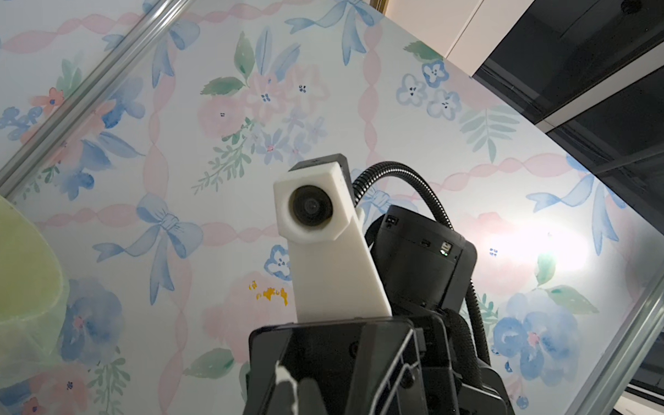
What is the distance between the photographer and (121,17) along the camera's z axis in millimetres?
652

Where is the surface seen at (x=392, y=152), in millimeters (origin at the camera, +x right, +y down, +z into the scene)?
(109, -97, 700)

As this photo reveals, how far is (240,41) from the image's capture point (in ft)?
2.38

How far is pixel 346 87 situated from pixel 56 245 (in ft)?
2.05

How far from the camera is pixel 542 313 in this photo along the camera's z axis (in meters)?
0.69

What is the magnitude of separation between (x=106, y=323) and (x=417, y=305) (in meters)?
0.63

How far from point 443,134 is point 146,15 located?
62.4 cm

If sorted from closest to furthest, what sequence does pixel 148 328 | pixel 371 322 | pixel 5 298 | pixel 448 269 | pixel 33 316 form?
pixel 371 322, pixel 448 269, pixel 33 316, pixel 5 298, pixel 148 328

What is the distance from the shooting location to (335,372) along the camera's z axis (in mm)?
172

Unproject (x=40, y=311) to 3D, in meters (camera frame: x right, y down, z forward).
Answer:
(-0.250, 0.083, 0.299)

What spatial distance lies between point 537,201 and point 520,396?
12.37 inches

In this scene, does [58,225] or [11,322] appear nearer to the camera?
[11,322]

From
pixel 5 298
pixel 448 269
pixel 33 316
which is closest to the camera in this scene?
pixel 448 269

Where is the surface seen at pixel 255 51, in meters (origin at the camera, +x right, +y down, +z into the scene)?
(-0.158, -0.296, 0.722)

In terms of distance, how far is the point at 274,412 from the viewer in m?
0.08

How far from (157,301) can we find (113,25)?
49.1 centimetres

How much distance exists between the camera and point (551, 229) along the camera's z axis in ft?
2.30

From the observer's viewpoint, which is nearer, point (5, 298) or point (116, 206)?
point (5, 298)

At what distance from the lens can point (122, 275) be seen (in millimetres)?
657

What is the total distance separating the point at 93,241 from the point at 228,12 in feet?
1.66

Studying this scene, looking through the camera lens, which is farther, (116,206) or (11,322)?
(116,206)

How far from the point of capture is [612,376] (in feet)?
2.22

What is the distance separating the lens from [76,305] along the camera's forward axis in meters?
0.65
